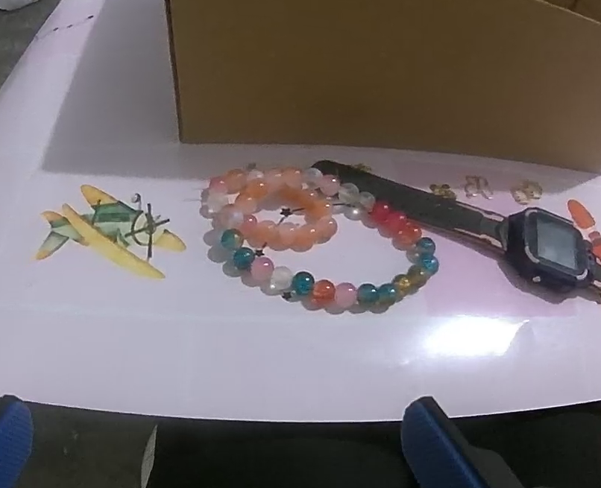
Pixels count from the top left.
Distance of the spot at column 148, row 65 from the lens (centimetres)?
28.4 centimetres
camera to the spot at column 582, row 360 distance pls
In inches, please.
8.0 inches
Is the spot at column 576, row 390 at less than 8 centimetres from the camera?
no
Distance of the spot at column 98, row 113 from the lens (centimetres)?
25.2 centimetres
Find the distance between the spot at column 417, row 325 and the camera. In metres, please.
0.202 metres
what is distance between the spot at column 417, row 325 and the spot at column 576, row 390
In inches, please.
3.8 inches
